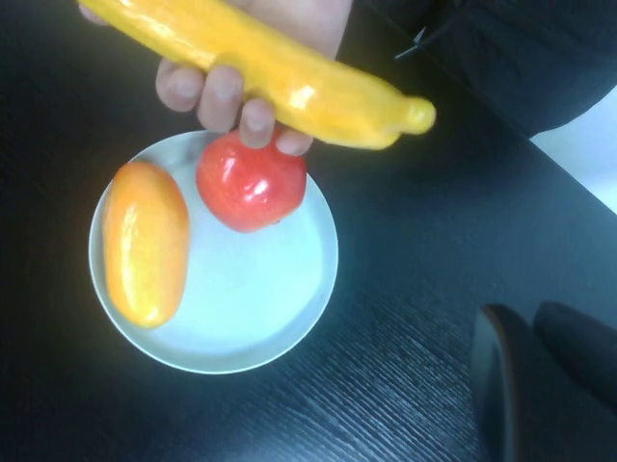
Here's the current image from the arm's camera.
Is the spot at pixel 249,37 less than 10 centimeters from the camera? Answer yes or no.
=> no
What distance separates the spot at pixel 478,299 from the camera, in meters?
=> approximately 0.515 meters
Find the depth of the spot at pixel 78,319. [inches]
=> approximately 16.9 inches
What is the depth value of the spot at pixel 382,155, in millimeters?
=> approximately 525 millimeters
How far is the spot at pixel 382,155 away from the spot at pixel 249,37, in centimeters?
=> approximately 30.8 centimeters
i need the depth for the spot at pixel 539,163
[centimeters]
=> approximately 56.7 centimeters
